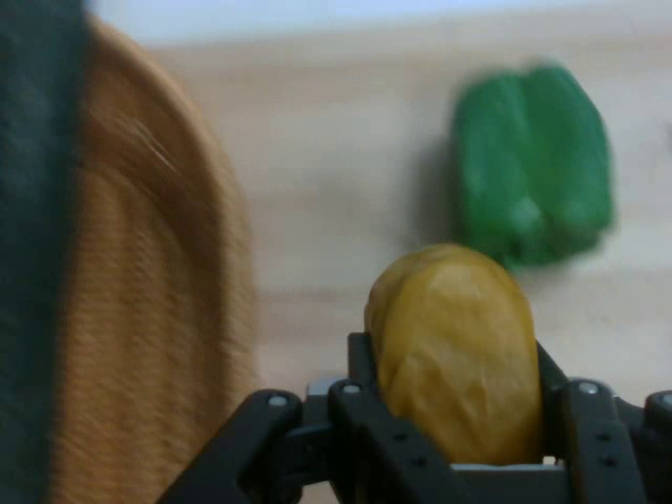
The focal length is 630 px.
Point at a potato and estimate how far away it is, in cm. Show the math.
Location: (453, 352)
Edge pixels: (375, 364), (536, 348)
Size in the image = sqrt((536 - 375)**2 + (364 - 348)**2) = 162 px
Actual size ~ 3.8 cm
Distance = focal length * actual size / size in the image = 630 * 3.8 / 162 = 14.8 cm
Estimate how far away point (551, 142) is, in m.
0.284
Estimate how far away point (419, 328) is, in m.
0.147
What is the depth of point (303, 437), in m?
0.129
